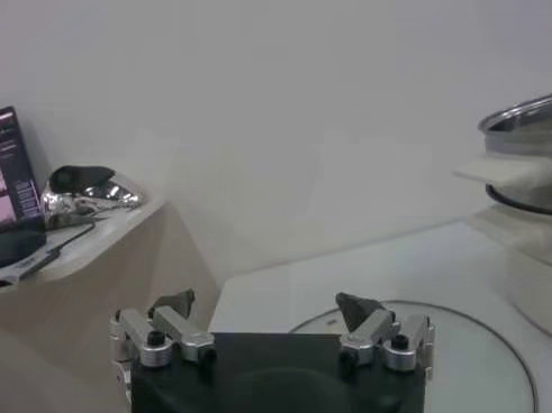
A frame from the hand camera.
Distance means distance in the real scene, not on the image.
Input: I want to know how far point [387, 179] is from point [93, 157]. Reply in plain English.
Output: Point [387, 179] and point [93, 157] sit about 57.5 cm from each other.
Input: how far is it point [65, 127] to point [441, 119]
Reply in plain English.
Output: A string stretched from point [65, 127] to point [441, 119] would measure 70.9 cm.
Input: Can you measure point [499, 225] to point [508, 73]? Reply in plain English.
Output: As the crow flies, point [499, 225] to point [508, 73] is 41.4 cm.
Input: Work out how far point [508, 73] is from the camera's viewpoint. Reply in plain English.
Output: The distance from the camera to point [508, 73] is 65.1 cm.
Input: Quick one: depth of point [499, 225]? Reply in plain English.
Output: Point [499, 225] sits 37.0 cm from the camera.
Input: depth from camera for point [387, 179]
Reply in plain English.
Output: The camera depth at point [387, 179] is 70.7 cm.
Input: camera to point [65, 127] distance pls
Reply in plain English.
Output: The distance from the camera to point [65, 127] is 70.3 cm.
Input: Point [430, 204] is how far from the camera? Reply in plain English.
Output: The z-distance from the camera to point [430, 204] is 71.6 cm.
